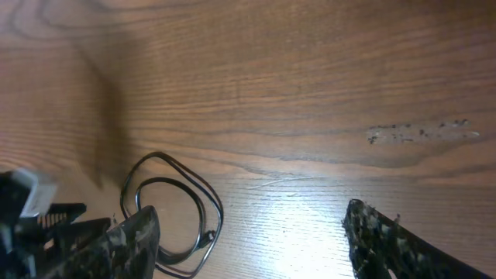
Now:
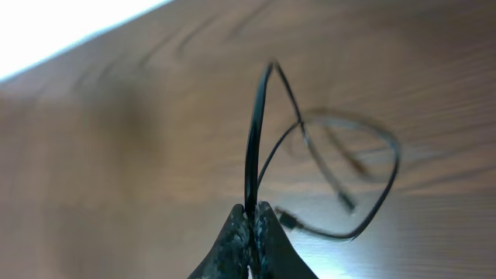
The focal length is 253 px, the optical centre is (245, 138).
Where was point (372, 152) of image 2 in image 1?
[391, 128]
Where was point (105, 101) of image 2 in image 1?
[48, 46]
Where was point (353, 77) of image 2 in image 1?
[378, 23]
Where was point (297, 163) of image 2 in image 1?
[293, 138]
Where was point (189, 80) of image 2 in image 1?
[152, 21]
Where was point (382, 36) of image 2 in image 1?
out of view
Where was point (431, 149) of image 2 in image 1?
[471, 129]
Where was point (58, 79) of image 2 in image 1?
out of view
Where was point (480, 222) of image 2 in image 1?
out of view
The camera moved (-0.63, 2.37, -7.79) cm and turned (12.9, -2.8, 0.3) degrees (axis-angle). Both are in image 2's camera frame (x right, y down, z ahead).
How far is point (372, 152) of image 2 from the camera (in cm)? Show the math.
In image 1: (391, 128)
Lens distortion: small
With the camera's turn undone = (391, 128) rotated by (-12.9, 2.8, -0.3) degrees = (411, 185)
Shift in x = 411 - 372 = 39 px
Pixels from centre = 411 - 245 = 166 px
Depth = (focal length × move right - pixels from centre × move ahead) / shift = (253 × (-0.63) - 166 × (-7.79)) / 39 = (-159.39 - (-1293.14)) / 39 = 1133.75 / 39 = 29.1 cm
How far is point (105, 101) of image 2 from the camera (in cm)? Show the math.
In image 1: (48, 46)
Lens distortion: small
With the camera's turn undone = (48, 46) rotated by (-12.9, 2.8, -0.3) degrees = (76, 109)
Shift in x = 76 - 105 = -29 px
Pixels from centre = 76 - 245 = -169 px
Depth = (focal length × move right - pixels from centre × move ahead) / shift = (253 × (-0.63) - (-169) × (-7.79)) / (-29) = (-159.39 - 1316.51) / (-29) = -1475.9 / (-29) = 50.9 cm
